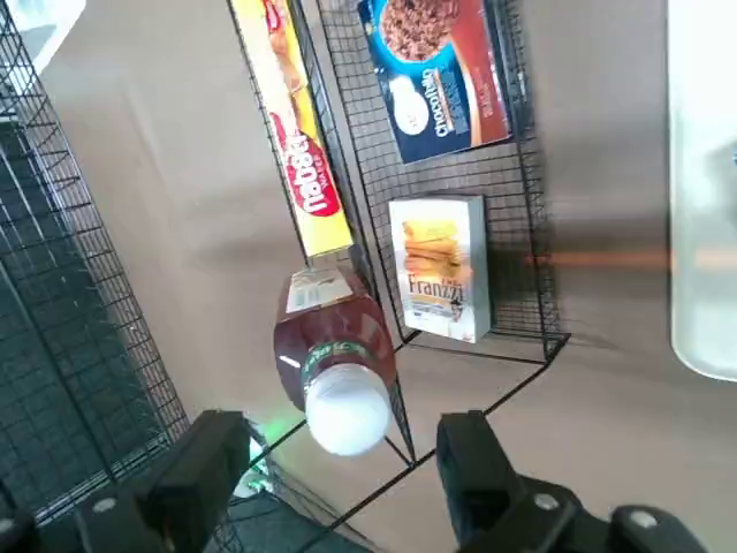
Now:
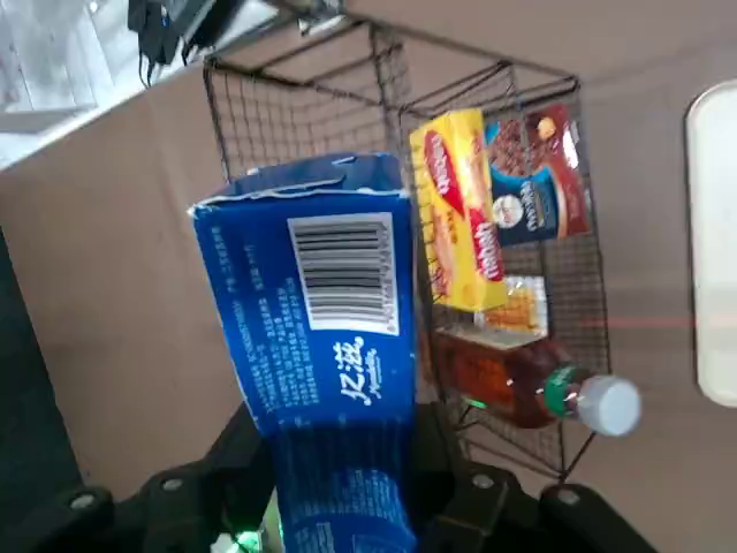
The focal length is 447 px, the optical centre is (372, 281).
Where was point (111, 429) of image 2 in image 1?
[144, 345]
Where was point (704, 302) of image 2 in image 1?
[686, 234]
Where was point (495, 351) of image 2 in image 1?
[292, 314]
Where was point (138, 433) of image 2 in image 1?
[162, 350]
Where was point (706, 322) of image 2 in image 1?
[688, 262]
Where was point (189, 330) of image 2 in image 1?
[175, 256]
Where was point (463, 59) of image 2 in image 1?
out of view
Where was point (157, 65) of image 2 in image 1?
out of view
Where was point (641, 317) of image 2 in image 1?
[601, 254]
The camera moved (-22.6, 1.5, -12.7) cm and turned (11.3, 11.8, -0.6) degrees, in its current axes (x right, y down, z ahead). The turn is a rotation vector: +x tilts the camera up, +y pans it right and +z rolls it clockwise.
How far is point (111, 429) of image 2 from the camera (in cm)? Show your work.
In image 1: (144, 345)
Lens distortion: small
Corrected for the turn = (144, 345) rotated by (-11.3, -11.8, 0.6) degrees = (-7, 453)
Parallax in x = -7 - 111 = -118 px
Pixels from centre = -7 - 372 = -379 px
Depth = (focal length * move right - pixels from centre * move ahead) / parallax = (447 * (-22.6) - (-379) * (-12.7)) / (-118) = (-10102.2 - 4813.3) / (-118) = -14915.5 / (-118) = 126.4 cm
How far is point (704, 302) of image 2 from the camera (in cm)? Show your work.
In image 1: (686, 234)
Lens distortion: small
Corrected for the turn = (686, 234) rotated by (-11.3, -11.8, 0.6) degrees = (564, 326)
Parallax in x = 564 - 704 = -140 px
Pixels from centre = 564 - 372 = 192 px
Depth = (focal length * move right - pixels from centre * move ahead) / parallax = (447 * (-22.6) - 192 * (-12.7)) / (-140) = (-10102.2 - (-2438.4)) / (-140) = -7663.8 / (-140) = 54.7 cm
